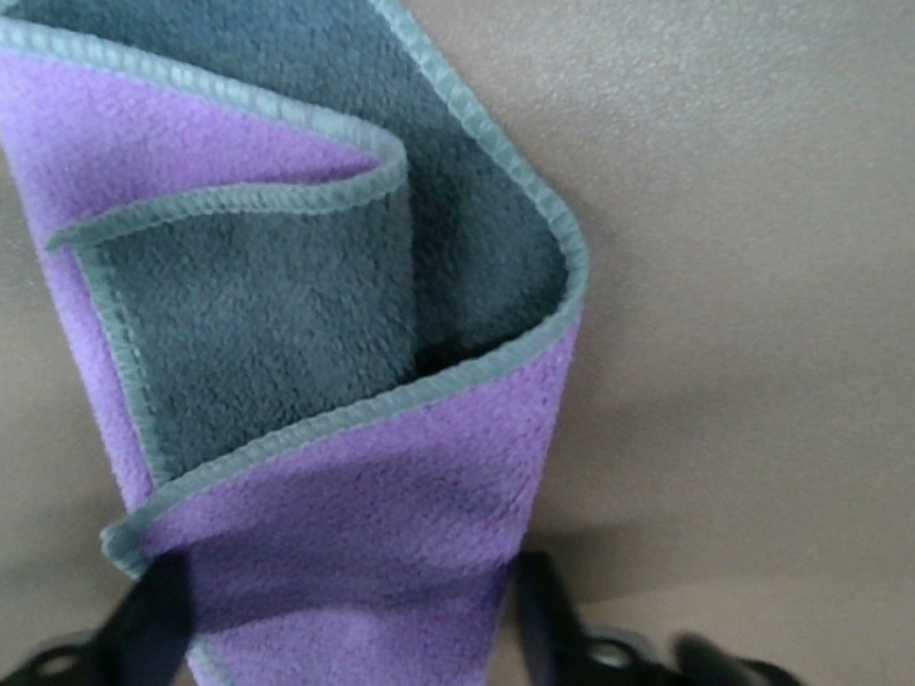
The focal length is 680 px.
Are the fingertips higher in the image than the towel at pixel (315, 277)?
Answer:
No.
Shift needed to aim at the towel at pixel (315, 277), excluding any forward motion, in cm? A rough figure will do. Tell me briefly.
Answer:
Just 0 centimeters to the left and 7 centimeters up.
